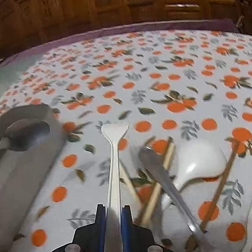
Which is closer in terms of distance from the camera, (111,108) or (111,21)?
(111,108)

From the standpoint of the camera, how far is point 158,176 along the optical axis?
0.186 m

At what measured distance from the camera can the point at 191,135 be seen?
0.763 ft

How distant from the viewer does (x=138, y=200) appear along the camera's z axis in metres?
0.181

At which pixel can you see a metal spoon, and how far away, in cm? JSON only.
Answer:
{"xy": [165, 181], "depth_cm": 17.9}

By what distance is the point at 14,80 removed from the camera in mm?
578

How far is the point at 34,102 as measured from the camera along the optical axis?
398 millimetres

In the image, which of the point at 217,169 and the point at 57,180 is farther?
the point at 57,180

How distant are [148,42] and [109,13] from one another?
2.835ft

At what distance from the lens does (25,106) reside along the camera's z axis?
0.926 ft

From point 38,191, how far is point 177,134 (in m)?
0.190

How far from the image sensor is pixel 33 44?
1.463 metres

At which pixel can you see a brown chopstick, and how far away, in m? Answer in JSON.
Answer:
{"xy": [222, 181], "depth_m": 0.178}

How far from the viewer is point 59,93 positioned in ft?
1.296

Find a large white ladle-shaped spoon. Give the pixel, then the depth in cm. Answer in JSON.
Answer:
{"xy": [200, 162], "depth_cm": 18.2}

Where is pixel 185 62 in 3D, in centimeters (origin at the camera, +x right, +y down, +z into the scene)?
(12.0, -13.2, 37.2)

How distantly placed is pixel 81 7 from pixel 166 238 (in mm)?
1446

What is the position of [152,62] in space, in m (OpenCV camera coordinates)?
(0.056, -0.137, 0.399)

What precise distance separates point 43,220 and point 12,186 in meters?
0.053

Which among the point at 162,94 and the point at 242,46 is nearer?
the point at 162,94
